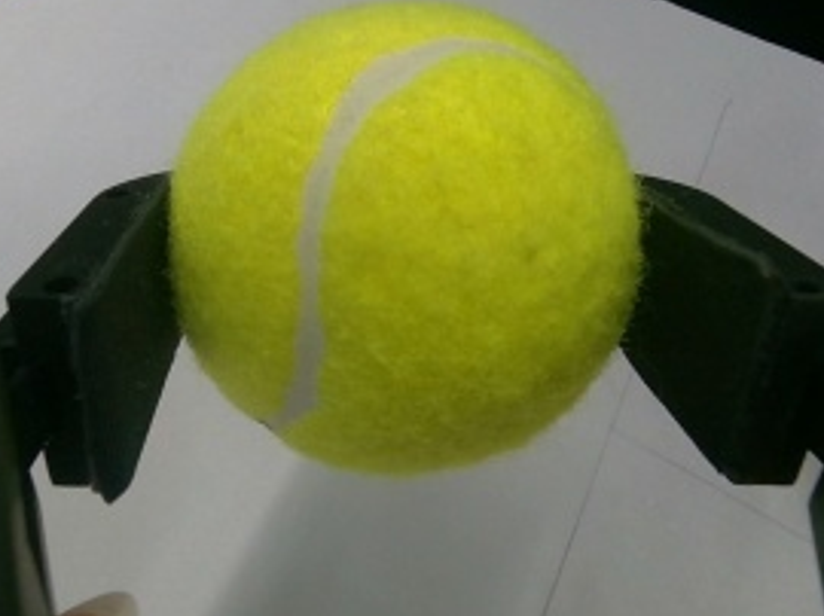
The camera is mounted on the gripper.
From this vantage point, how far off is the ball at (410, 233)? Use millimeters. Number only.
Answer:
76
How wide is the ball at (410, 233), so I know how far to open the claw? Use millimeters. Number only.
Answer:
64
